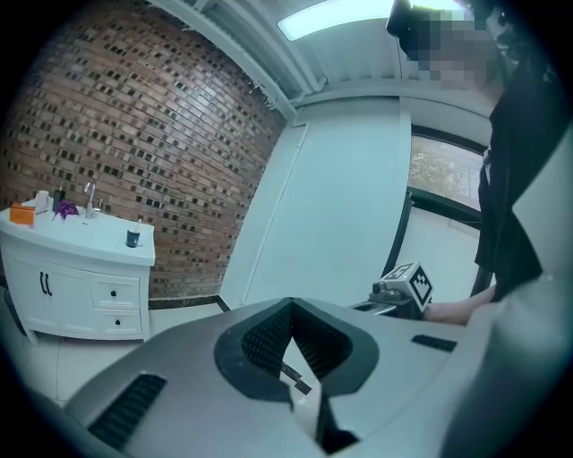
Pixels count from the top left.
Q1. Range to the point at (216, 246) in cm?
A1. 133.2 centimeters

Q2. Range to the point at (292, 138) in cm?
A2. 140.6 centimeters

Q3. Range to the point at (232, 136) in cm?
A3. 108.7 centimeters

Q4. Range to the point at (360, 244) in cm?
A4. 85.7 centimeters

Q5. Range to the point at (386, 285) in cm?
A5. 20.1 centimeters

